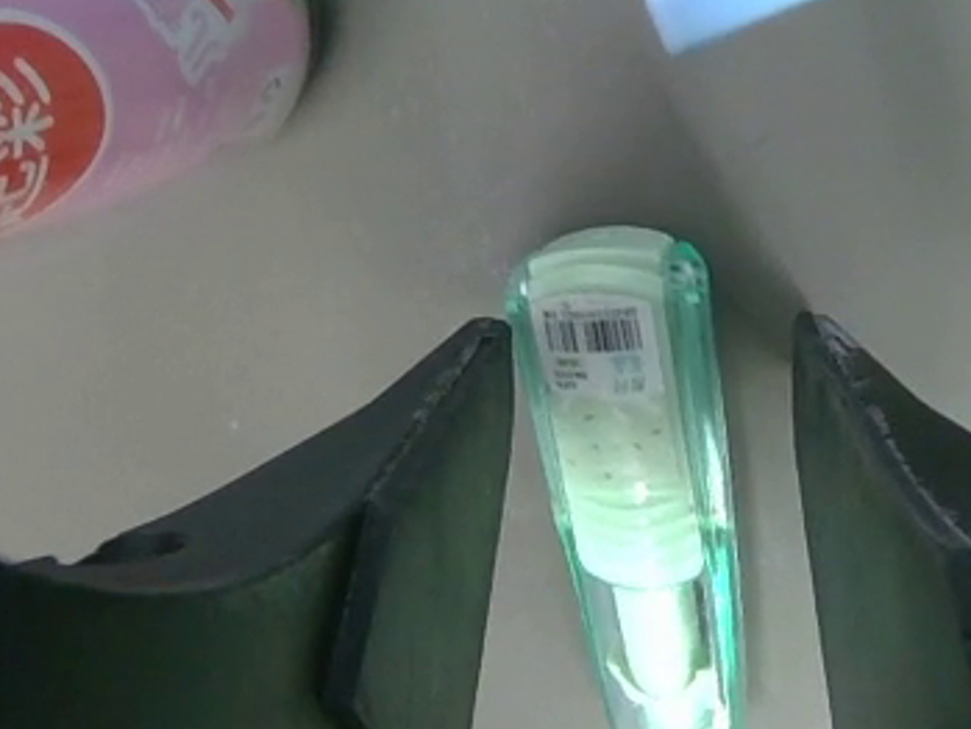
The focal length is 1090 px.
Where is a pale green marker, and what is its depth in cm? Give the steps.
Pixel: (610, 307)
Edges: (554, 514), (731, 493)
Size in pixels = √((731 - 554)² + (514 - 493)²) = 178 px
True size ≈ 2.4 cm
Distance = focal length × true size / size in pixels = 1090 × 2.4 / 178 = 14.7 cm
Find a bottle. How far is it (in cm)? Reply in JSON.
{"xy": [9, 20], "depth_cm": 9.5}
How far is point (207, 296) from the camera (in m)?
0.165
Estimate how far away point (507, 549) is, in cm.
16.9
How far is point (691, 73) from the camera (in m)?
0.143
